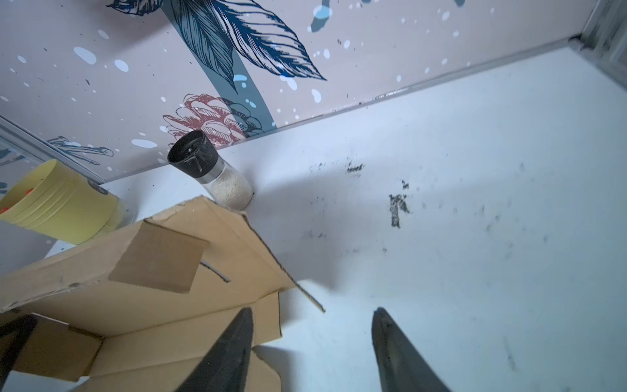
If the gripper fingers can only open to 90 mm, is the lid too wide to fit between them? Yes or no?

No

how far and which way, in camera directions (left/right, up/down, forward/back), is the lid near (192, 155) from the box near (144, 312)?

Right by 52 mm / up by 185 mm / forward by 16 mm

